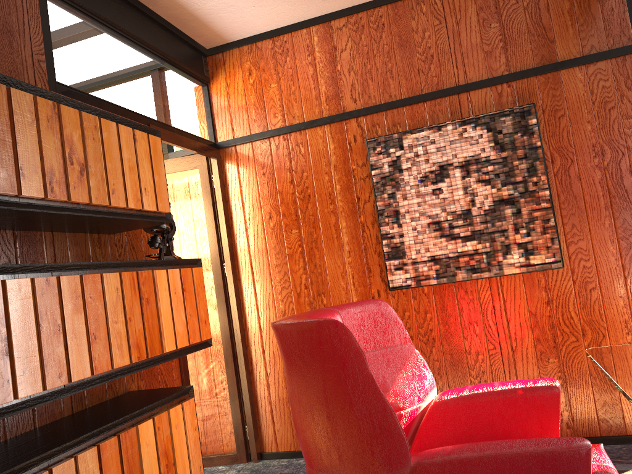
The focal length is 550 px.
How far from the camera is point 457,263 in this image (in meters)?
2.95

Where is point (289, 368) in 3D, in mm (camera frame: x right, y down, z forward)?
(-66, 333, 1382)

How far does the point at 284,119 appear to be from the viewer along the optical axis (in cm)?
333

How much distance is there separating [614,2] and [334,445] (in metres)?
2.72

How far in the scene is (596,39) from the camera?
282 centimetres

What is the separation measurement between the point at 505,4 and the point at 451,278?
4.95 ft

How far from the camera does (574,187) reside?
9.30 ft

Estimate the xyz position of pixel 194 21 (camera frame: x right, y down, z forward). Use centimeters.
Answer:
(-69, -122, 310)

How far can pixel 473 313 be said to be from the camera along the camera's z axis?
2.97 m

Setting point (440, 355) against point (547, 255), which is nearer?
point (547, 255)

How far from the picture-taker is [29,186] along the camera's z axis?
1548mm

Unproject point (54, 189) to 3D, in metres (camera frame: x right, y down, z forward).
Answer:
(-0.78, -0.14, 1.64)

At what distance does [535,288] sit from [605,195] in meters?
0.59

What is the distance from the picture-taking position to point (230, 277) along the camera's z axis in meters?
3.35

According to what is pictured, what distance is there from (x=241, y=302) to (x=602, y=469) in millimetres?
2342

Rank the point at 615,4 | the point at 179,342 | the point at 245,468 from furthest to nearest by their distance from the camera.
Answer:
1. the point at 245,468
2. the point at 615,4
3. the point at 179,342

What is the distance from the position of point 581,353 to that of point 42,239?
101 inches

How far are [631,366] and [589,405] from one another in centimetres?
127

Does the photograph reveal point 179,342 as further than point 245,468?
No

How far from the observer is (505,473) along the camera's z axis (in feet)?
3.56

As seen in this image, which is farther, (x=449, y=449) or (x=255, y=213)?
(x=255, y=213)

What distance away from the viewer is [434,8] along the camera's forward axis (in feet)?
10.1

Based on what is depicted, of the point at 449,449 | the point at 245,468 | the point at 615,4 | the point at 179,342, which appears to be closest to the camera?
the point at 449,449
